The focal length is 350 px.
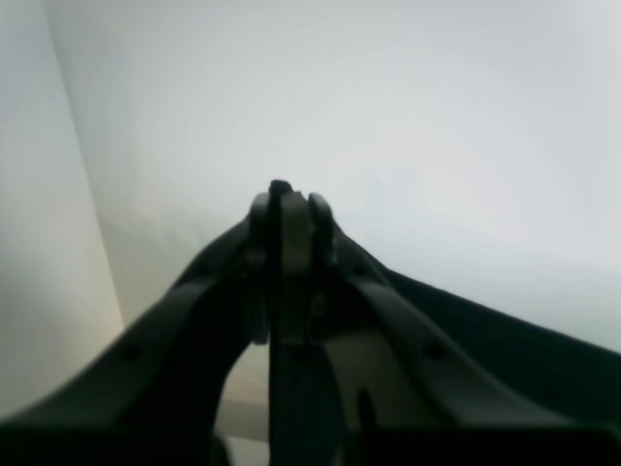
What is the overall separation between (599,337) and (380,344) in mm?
730

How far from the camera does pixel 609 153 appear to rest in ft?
1.625

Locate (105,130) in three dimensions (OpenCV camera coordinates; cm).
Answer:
(-31.9, -15.9, 52.4)

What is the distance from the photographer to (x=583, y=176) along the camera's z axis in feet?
1.674

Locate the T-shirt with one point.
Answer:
(544, 375)

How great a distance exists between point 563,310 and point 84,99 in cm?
82.9

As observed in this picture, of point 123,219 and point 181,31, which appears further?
point 123,219

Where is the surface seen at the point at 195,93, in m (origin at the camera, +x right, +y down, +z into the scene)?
(-0.166, -0.200, 0.495)

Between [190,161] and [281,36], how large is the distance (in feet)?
0.729

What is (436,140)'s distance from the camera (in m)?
0.502

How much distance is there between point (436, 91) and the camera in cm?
47.6

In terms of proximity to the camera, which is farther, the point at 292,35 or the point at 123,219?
the point at 123,219

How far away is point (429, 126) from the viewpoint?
19.47 inches

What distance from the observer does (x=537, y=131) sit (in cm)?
48.8

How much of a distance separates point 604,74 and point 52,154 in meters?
0.757

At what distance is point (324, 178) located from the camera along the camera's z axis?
21.03 inches

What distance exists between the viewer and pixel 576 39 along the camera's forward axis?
445 mm
